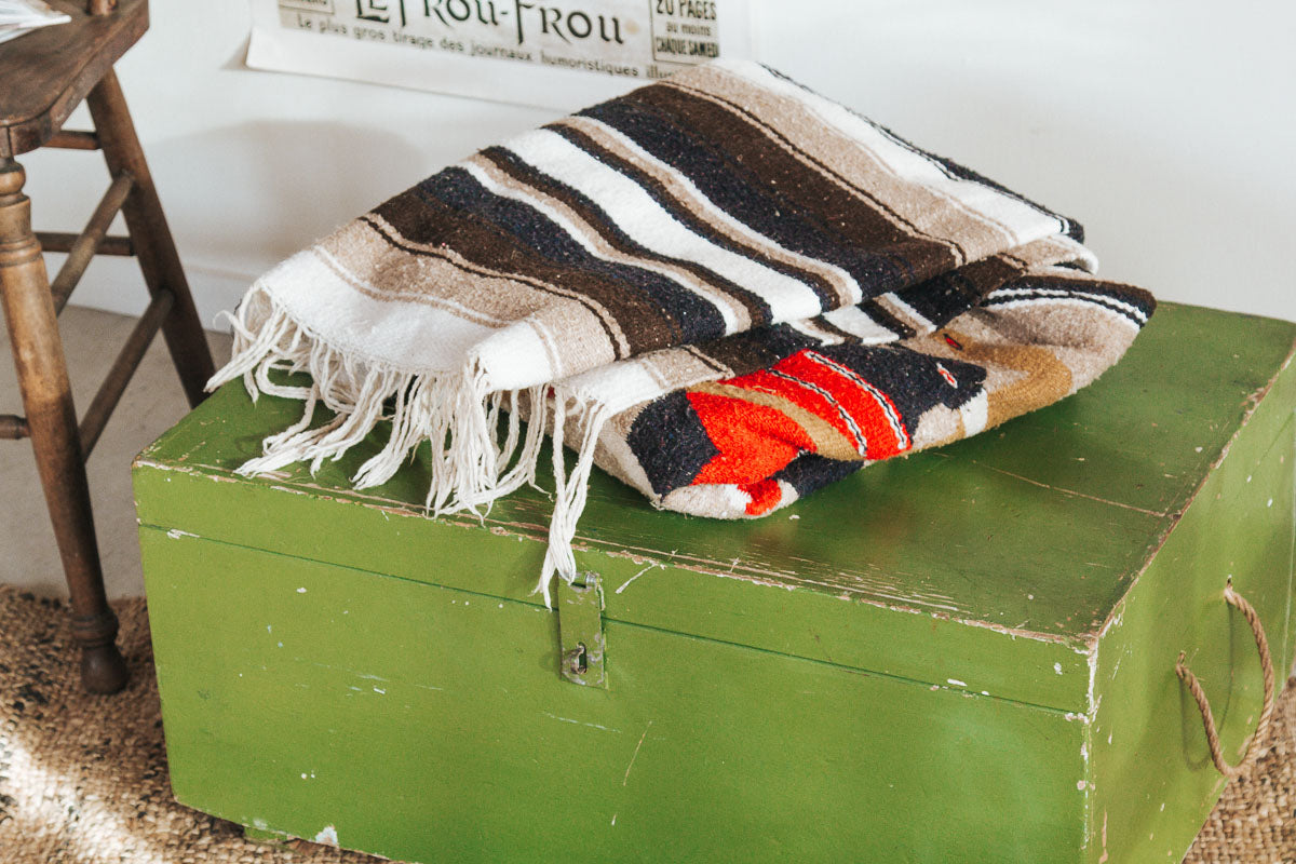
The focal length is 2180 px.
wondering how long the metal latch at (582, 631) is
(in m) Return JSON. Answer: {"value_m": 0.07}
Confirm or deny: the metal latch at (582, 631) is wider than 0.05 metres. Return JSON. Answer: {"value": false}
